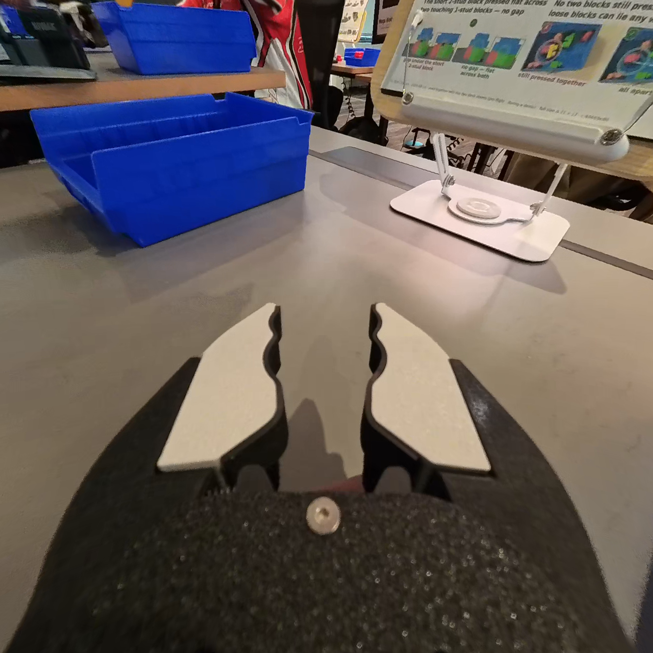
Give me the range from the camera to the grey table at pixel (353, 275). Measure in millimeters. 303 mm.
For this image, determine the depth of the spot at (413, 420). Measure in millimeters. 71 mm.
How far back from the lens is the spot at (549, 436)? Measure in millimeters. 187 mm.
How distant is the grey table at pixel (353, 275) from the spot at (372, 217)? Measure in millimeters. 146 mm.
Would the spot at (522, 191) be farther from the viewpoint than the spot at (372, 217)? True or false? True.
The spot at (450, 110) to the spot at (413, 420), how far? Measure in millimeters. 337 mm.
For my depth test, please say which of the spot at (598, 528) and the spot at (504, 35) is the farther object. The spot at (504, 35).
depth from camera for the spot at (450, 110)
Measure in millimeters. 279 mm.
